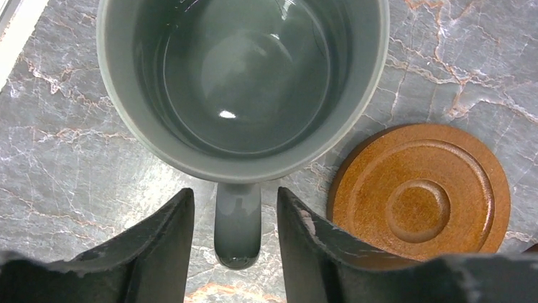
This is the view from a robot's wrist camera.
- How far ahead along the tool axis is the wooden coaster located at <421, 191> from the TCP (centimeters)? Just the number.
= 2.3
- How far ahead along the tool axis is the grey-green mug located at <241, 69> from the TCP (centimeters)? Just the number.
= 6.0
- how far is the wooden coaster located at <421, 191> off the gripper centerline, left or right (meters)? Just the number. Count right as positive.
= +0.115
